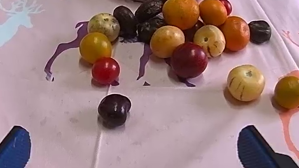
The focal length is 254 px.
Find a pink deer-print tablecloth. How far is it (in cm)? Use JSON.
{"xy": [38, 158], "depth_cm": 20.7}
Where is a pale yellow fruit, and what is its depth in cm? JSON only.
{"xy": [245, 82], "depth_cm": 24.3}
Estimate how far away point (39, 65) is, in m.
0.300
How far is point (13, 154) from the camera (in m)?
0.092
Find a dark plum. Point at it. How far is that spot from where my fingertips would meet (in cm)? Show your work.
Where the fingertips would meet: pixel (132, 124), depth ≈ 13.1 cm
Dark plum: pixel (114, 110), depth ≈ 23.0 cm
Forward = object depth - fingertip depth = 23.0 - 13.1 = 9.9 cm
Right of the fingertips ≈ -1.7 cm
Down from the fingertips ≈ 1.3 cm
Distance = √(forward² + right² + down²) = √(9.9² + (-1.7)² + 1.3²) = 10.1 cm
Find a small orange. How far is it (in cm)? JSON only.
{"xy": [289, 91], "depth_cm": 23.7}
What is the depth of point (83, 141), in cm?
22.4
